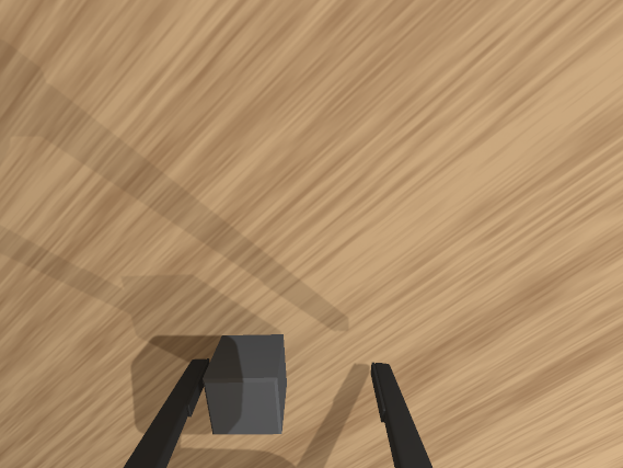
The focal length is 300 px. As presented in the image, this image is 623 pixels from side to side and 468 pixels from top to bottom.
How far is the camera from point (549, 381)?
15.4 cm

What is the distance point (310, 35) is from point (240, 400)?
0.140 m

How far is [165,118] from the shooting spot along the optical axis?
11.6 cm

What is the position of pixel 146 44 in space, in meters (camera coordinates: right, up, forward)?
(-0.059, 0.068, 0.109)

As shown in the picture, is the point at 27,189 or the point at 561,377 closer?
the point at 27,189

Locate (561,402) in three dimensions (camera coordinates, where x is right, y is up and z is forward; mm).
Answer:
(129, -87, 158)

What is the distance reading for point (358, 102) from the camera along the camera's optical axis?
0.115 meters

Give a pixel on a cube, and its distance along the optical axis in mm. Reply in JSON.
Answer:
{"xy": [246, 385], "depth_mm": 118}

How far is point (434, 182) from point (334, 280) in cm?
5.8

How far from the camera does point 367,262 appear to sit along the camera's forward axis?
5.29 inches

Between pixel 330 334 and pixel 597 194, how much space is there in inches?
4.95

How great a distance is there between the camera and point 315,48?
109 mm

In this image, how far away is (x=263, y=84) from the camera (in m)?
0.113

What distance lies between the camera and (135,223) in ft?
0.423

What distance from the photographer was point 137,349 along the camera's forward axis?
14.9 centimetres

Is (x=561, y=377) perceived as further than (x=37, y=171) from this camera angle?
Yes

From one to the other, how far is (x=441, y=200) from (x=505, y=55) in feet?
0.177
